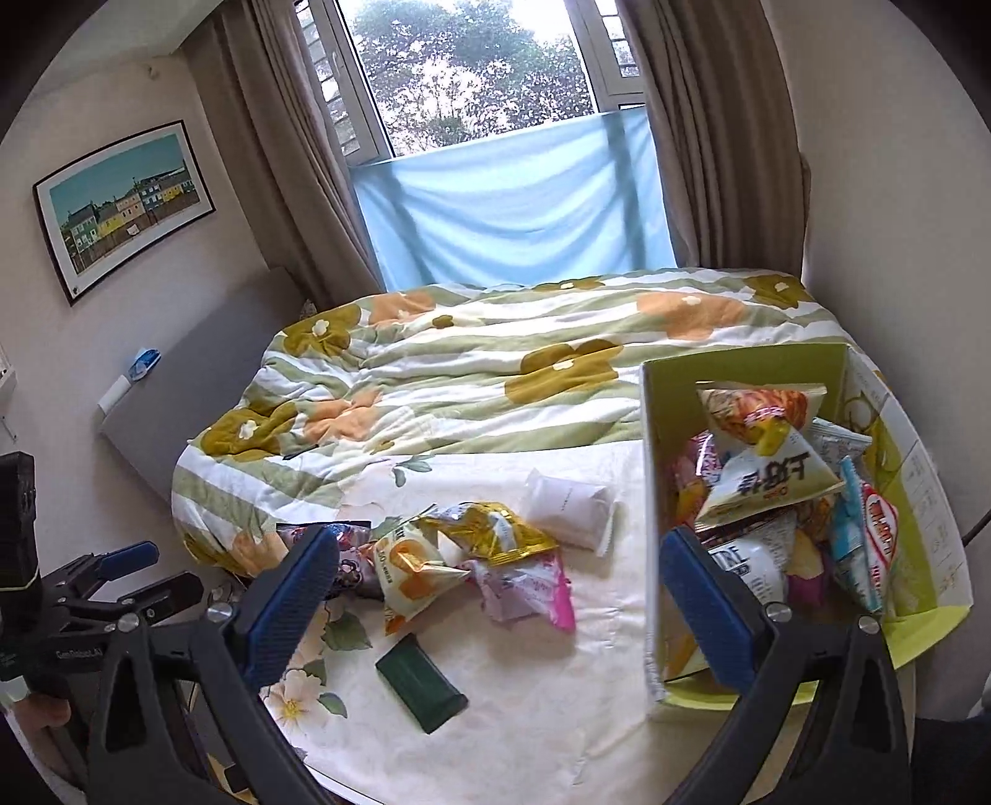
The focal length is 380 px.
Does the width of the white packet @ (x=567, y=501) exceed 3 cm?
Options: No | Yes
Yes
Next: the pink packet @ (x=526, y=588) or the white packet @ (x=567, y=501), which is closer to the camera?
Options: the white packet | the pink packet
the pink packet
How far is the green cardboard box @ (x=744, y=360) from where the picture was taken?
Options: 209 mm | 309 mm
309 mm
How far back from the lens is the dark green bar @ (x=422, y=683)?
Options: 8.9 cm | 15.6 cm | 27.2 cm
27.2 cm
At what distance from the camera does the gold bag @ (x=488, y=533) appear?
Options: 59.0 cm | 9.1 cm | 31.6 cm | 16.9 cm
31.6 cm
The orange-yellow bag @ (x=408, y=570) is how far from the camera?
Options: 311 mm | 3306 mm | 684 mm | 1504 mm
311 mm
